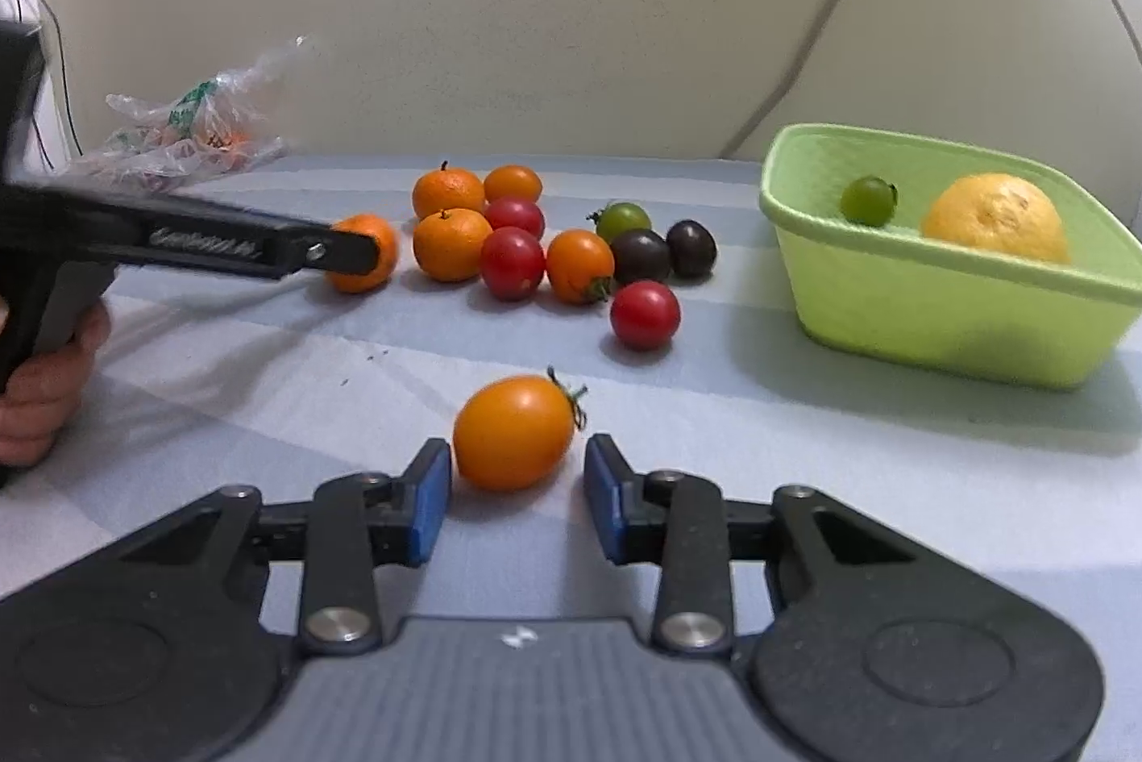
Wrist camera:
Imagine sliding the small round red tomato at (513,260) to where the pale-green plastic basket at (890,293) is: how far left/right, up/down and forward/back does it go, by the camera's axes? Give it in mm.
Right: 123 mm / down: 15 mm / back: 77 mm.
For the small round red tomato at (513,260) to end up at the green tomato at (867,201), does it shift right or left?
Right.
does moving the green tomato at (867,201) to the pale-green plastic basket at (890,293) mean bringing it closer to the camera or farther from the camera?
Closer.
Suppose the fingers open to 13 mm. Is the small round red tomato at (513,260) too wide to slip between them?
Yep.
